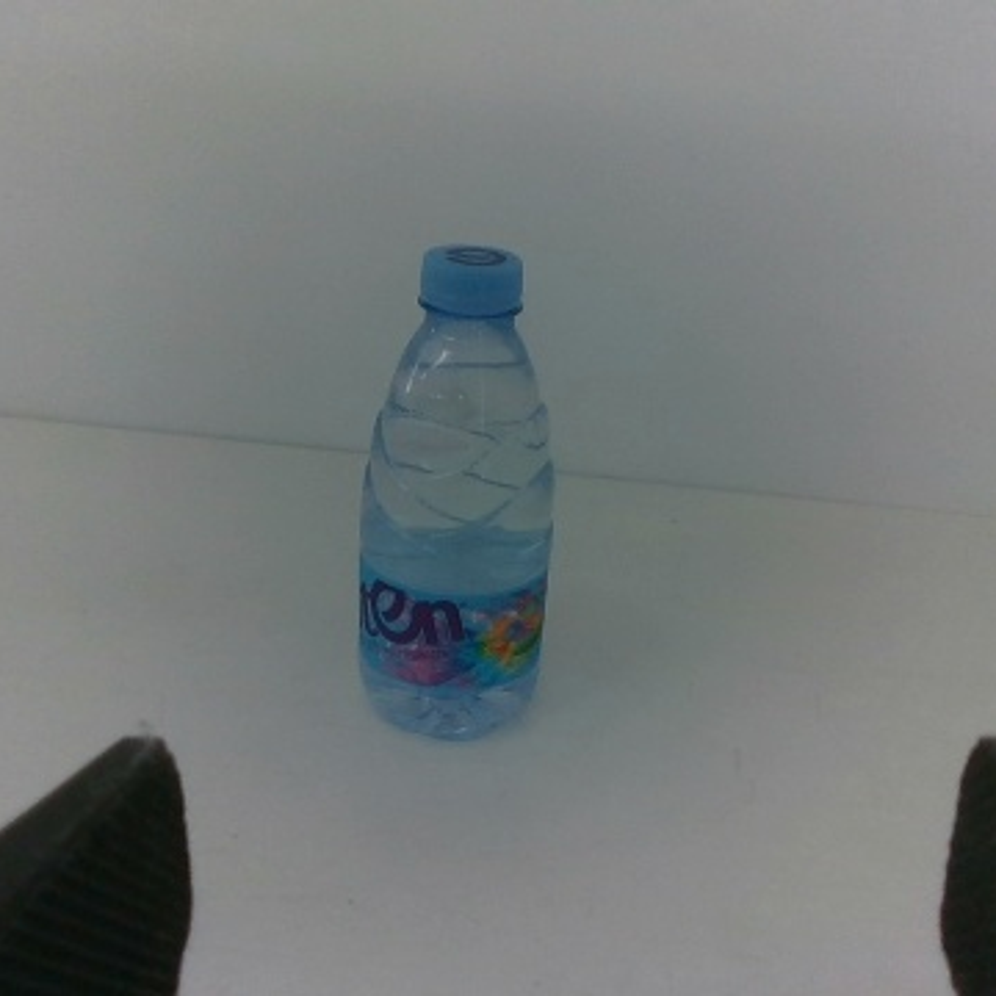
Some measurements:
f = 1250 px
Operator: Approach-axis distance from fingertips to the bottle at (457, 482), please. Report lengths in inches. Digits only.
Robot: 10.8
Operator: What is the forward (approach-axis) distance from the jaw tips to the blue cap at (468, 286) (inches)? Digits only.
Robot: 10.9
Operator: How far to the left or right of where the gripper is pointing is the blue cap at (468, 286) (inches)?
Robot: 0.7 to the left
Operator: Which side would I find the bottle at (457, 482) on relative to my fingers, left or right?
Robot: left
